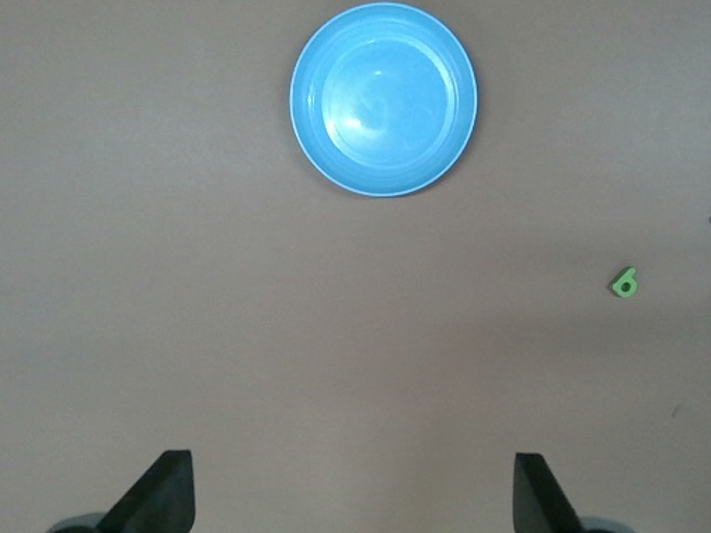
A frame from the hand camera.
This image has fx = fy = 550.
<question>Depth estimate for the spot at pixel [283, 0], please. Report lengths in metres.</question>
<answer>0.599 m.</answer>
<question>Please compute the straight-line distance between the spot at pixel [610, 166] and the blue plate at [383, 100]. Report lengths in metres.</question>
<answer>0.263 m.</answer>
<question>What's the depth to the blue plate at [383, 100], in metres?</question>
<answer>0.598 m.</answer>
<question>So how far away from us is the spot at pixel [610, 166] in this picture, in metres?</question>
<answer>0.592 m.</answer>
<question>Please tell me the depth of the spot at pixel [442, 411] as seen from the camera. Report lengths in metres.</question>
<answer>0.652 m.</answer>
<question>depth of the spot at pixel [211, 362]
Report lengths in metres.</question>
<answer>0.669 m.</answer>
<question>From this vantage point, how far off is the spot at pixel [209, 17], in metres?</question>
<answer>0.609 m.</answer>
